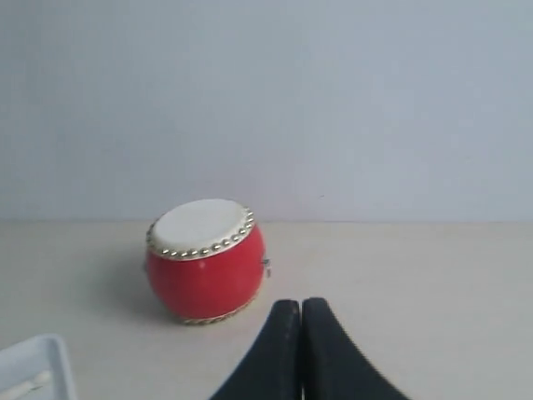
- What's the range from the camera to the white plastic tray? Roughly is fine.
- 51cm
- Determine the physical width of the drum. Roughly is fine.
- 13cm
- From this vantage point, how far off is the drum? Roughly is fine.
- 48cm
